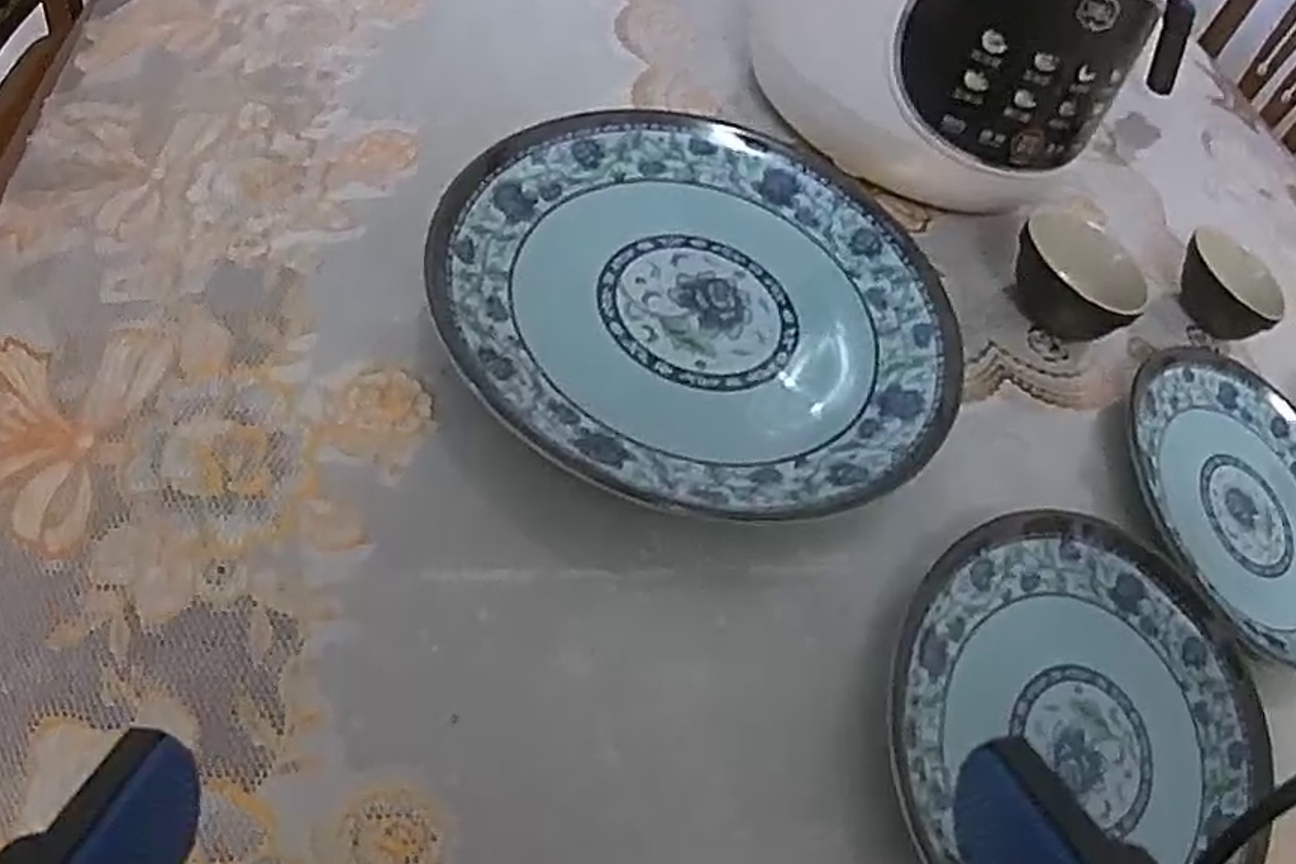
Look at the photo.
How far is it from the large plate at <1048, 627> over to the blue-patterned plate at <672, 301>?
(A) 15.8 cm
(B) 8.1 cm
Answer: (A)
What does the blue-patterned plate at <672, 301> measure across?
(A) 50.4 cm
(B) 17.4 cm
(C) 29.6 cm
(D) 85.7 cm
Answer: (B)
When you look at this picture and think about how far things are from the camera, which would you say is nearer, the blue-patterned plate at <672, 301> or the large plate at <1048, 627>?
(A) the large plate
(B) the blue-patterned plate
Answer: (A)
